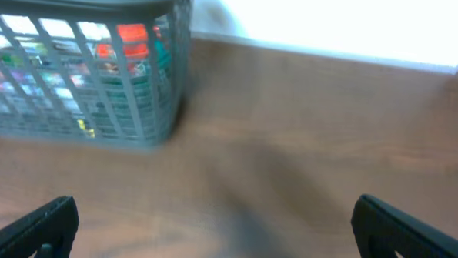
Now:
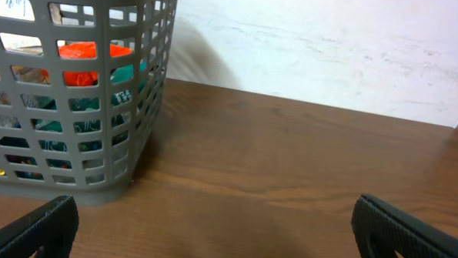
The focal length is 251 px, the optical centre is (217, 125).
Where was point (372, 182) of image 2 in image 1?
[354, 127]
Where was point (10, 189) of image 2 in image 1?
[95, 138]
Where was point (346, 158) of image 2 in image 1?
[337, 107]
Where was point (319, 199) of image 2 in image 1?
[306, 141]
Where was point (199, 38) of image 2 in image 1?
out of view
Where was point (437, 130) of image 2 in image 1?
[434, 76]
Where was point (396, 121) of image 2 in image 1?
[396, 68]
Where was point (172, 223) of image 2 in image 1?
[201, 158]
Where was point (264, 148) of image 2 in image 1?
[269, 100]
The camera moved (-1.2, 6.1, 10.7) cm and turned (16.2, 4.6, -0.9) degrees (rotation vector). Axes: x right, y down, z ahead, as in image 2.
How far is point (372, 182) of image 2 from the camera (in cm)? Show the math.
Match in image 1: (354, 127)
Lens distortion: small
Corrected for the turn = (354, 127) rotated by (-16.2, -4.6, 0.9) degrees = (333, 201)
Shift in x = 333 - 372 = -39 px
Pixels from centre = 333 - 217 = 116 px
Depth = (focal length * move right - pixels from centre * move ahead) / shift = (251 * (-1.2) - 116 * 10.7) / (-39) = (-301.2 - 1241.2) / (-39) = -1542.4 / (-39) = 39.5 cm
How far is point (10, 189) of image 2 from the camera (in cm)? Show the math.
Match in image 1: (95, 138)
Lens distortion: small
Corrected for the turn = (95, 138) rotated by (-16.2, -4.6, 0.9) degrees = (60, 212)
Shift in x = 60 - 10 = 50 px
Pixels from centre = 60 - 217 = -157 px
Depth = (focal length * move right - pixels from centre * move ahead) / shift = (251 * (-1.2) - (-157) * 10.7) / 50 = (-301.2 - (-1679.9)) / 50 = 1378.7 / 50 = 27.6 cm
